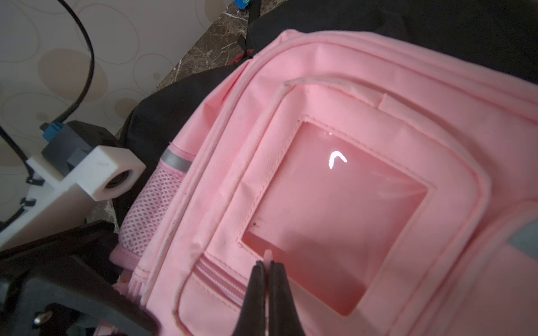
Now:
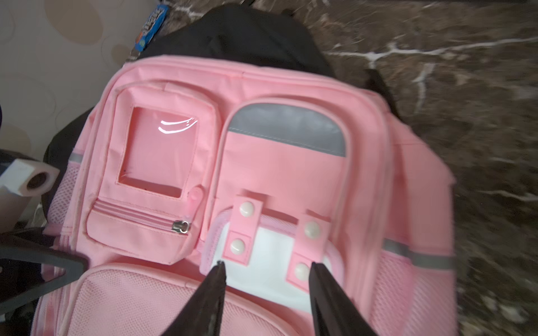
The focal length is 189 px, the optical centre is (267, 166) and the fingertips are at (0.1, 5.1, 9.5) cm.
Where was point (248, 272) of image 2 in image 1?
out of view
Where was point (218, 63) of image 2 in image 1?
[488, 75]
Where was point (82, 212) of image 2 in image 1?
[168, 258]
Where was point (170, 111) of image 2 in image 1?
[373, 152]
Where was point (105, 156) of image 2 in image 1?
[231, 191]
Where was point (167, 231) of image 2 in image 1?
out of view
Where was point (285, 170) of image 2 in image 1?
out of view
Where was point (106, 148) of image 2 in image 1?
[237, 179]
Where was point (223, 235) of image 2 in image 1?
out of view
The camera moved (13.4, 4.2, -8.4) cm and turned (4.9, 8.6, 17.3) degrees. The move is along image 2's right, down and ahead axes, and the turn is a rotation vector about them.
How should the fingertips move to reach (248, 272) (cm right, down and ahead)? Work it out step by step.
Same point in image 1: out of view, so can't triangulate
Depth by eye ≈ 16.2 cm
Right of the camera ≈ -1.6 cm
Down from the camera ≈ 8.5 cm
From the fingertips = (right, down, depth) − fingertips = (-1.6, 8.5, 16.2) − (0.1, 5.1, 9.5) = (-1.7, 3.4, 6.7) cm
Between the fingers? no
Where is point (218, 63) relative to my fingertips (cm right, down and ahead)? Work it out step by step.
Same point in image 1: (488, 75)
Lens distortion: small
Without the rotation = (488, 75) rotated by (-4.9, -8.6, -17.3) degrees = (397, 57)
Disparity in x = 397 − 218 = 179 px
Pixels from centre = 397 − 267 = 130 px
Depth = (focal length × move right − pixels from centre × move ahead) / disparity = (189 × 13.4 − 130 × (-8.4)) / 179 = (2532.6 − (-1092)) / 179 = 3624.6 / 179 = 20.2 cm
Right of the camera ≈ -5.3 cm
Down from the camera ≈ -10.4 cm
From the fingertips = (right, down, depth) − fingertips = (-5.3, -10.4, 20.2) − (0.1, 5.1, 9.5) = (-5.4, -15.5, 10.7) cm
Between the fingers? no
